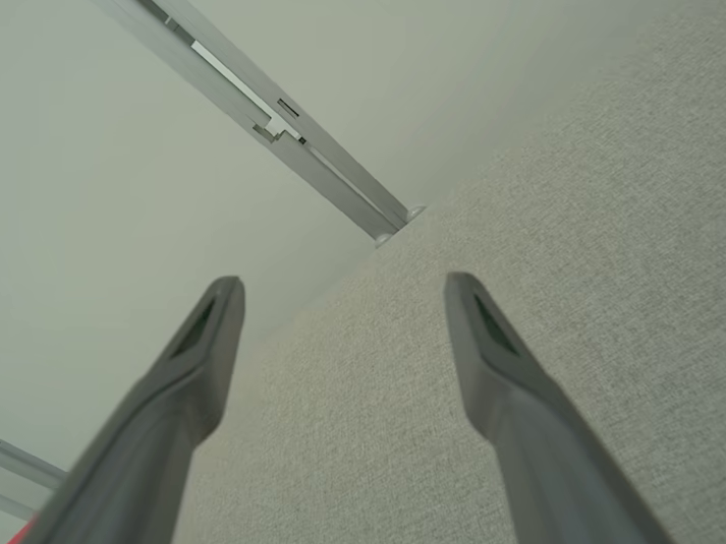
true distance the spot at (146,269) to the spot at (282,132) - 35.0 centimetres
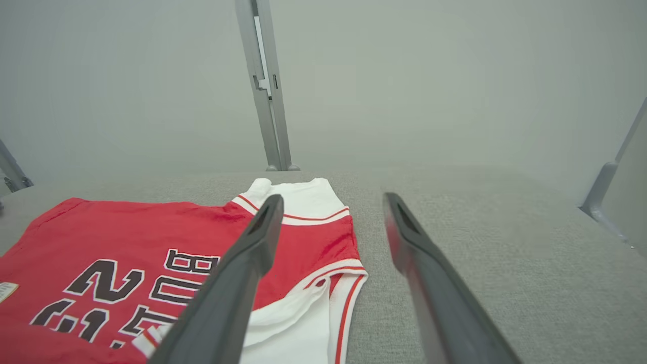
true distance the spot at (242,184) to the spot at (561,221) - 44.5 centimetres
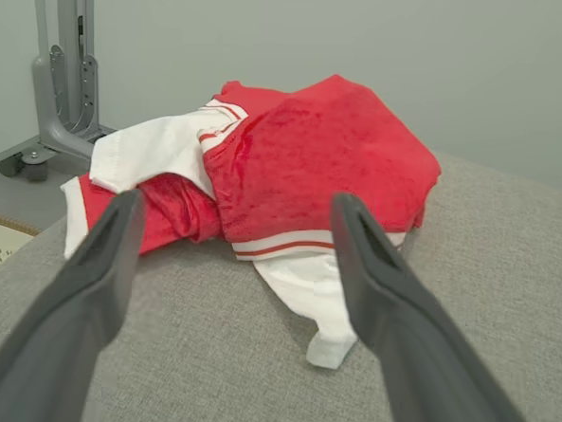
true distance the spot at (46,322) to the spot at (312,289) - 22.2 centimetres
